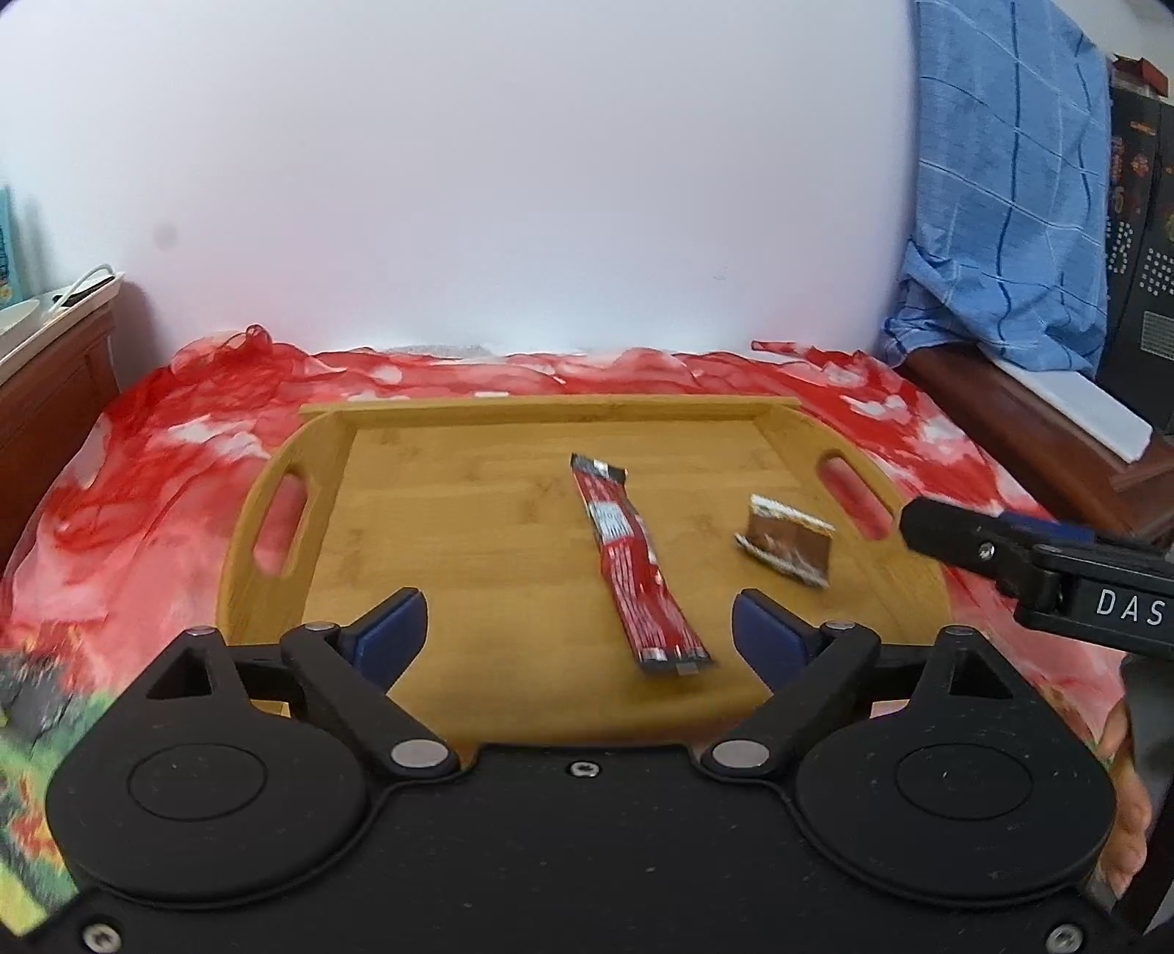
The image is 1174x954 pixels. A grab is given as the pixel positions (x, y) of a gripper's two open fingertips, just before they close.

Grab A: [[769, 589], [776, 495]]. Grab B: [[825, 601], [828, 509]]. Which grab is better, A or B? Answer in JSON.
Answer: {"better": "A", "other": "slips"}

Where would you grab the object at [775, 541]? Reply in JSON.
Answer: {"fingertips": [[784, 586], [793, 506]]}

